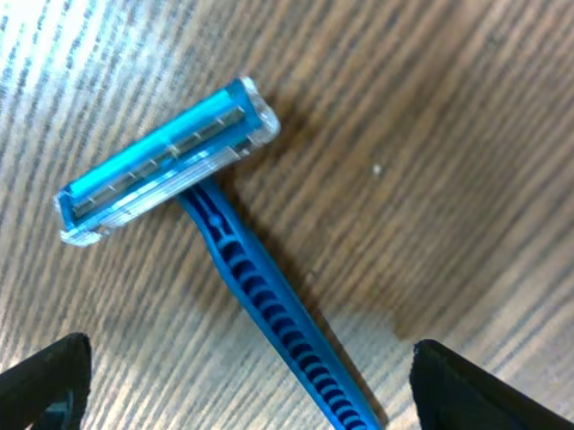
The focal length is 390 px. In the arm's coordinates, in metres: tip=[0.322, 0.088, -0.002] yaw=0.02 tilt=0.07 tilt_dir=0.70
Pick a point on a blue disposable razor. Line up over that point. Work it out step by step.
Blue disposable razor: at (166, 161)
Where the gripper would land: (248, 332)
Offset right in the picture ≈ -0.015 m
Offset up in the picture ≈ 0.051 m
Picture right, in the arm's axes = (cos(yaw), sin(yaw)) = (cos(0.02), sin(0.02)) = (1.000, 0.020)
Picture up, in the arm's axes = (-sin(yaw), cos(yaw)) = (-0.020, 1.000)
Move = offset right × picture right + offset up × picture up = -0.015 × (1.000, 0.020) + 0.051 × (-0.020, 1.000) = (-0.016, 0.051) m
Target = tip + move = (0.322, 0.088) + (-0.016, 0.051) = (0.306, 0.139) m
Distance to move = √((-0.016)² + 0.051²) = 0.053 m
Lined up to begin with (within 0.02 m)? 0.053 ≥ 0.02, so no
